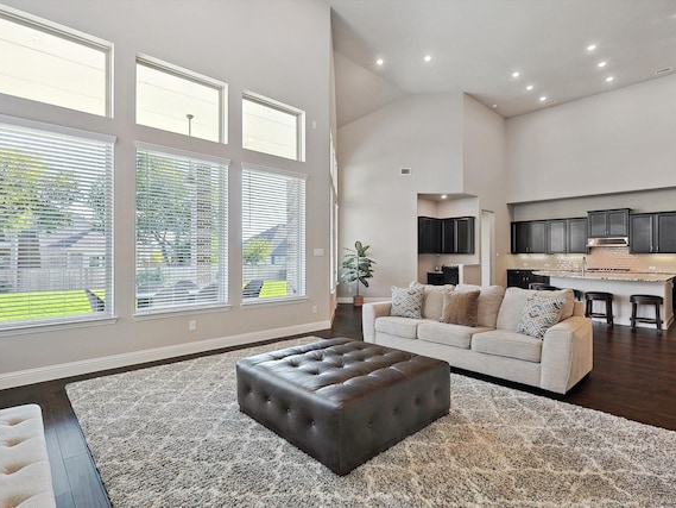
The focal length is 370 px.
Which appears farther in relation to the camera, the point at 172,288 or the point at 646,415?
the point at 172,288

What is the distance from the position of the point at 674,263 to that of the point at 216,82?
415 inches

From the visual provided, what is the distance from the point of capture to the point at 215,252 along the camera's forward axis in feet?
16.1

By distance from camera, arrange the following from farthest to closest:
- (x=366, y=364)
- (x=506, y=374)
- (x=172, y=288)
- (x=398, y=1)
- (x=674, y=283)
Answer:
1. (x=674, y=283)
2. (x=398, y=1)
3. (x=172, y=288)
4. (x=506, y=374)
5. (x=366, y=364)

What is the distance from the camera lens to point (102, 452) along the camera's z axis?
2.29 metres

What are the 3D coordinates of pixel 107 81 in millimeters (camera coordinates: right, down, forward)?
(-2564, -1915, 4053)

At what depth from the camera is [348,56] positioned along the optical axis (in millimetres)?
7635

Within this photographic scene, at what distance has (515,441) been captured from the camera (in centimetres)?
241

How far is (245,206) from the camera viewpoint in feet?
17.0

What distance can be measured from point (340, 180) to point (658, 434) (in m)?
8.57

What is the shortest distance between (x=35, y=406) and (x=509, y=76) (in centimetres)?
974

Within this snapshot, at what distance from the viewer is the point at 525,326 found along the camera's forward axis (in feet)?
11.8

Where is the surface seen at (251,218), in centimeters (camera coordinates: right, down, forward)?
(-125, -51, 527)

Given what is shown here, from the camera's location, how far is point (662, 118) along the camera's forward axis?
8329 mm

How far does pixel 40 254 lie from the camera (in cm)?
360

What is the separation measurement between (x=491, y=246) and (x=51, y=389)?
9847 mm

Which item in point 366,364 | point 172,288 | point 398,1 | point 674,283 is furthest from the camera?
point 674,283

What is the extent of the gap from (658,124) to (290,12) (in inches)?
335

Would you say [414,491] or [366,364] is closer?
[414,491]

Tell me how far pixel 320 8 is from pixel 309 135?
6.83ft

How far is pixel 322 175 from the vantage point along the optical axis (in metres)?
6.12

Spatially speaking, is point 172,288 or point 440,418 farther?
point 172,288

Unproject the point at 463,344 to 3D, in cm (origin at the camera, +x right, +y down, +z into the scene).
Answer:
(129, 92, 376)
